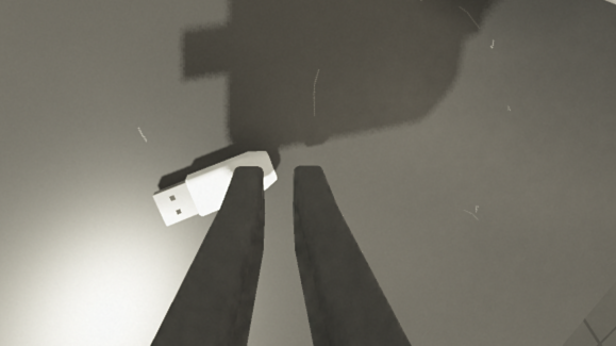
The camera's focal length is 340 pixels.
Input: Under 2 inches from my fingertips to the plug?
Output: Yes.
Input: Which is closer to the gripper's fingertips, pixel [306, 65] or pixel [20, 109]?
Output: Pixel [306, 65].
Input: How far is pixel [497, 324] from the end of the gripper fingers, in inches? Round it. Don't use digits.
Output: Six inches.
